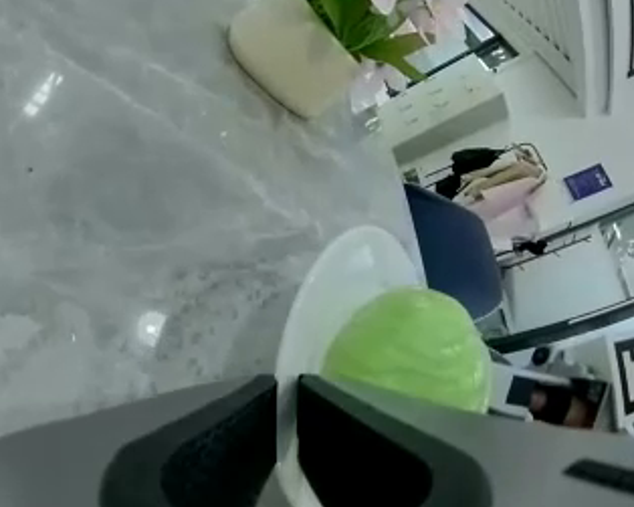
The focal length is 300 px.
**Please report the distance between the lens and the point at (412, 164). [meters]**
3.918 meters

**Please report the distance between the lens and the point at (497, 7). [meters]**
3.469 meters

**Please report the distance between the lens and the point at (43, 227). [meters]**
0.114 meters

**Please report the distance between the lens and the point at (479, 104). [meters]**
3.097 meters

